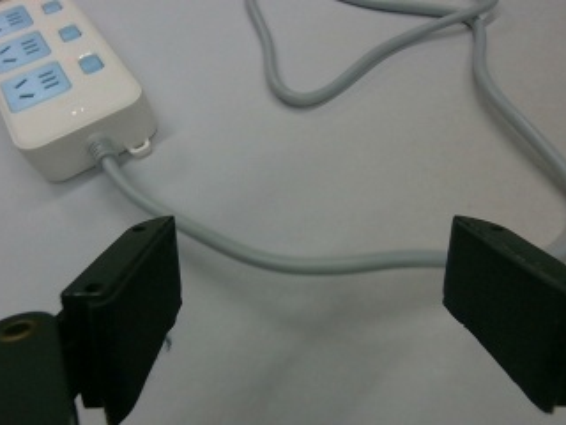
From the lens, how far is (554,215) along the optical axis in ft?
0.620

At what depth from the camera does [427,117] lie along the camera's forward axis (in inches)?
9.09

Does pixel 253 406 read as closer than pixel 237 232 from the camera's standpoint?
Yes

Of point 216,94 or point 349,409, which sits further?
point 216,94

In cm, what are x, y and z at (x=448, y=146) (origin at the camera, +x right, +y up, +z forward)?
(9.4, 3.8, 21.8)

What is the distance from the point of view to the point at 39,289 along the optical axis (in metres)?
0.178

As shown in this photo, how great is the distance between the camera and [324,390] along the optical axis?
0.149 meters

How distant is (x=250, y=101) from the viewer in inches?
9.56

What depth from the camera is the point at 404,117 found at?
0.231m

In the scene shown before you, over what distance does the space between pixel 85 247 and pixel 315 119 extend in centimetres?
14.5

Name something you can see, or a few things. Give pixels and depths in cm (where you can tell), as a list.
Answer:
- power strip (53, 84): 21.7 cm
- cord (306, 262)

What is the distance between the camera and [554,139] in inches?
8.65

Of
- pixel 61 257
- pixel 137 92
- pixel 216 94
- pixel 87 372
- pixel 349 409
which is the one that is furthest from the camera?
pixel 216 94

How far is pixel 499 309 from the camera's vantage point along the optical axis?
0.079m

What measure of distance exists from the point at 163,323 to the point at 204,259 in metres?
0.098

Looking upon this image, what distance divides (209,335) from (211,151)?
0.105 meters

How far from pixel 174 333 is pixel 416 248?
117mm

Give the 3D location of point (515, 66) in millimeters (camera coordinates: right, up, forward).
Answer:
(157, 99, 258)
